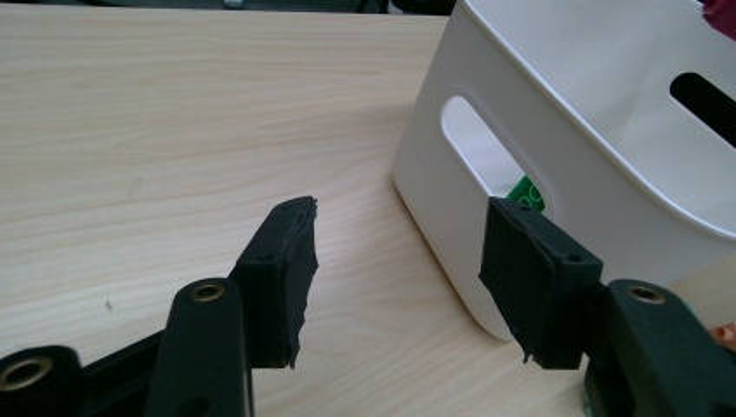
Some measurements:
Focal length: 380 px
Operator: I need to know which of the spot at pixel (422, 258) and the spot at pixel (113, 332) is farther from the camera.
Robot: the spot at pixel (422, 258)
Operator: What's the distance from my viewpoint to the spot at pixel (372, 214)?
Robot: 280 mm
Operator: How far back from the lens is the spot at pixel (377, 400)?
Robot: 206 mm
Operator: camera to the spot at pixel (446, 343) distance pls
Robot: 236 mm
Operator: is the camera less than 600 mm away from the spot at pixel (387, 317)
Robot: yes
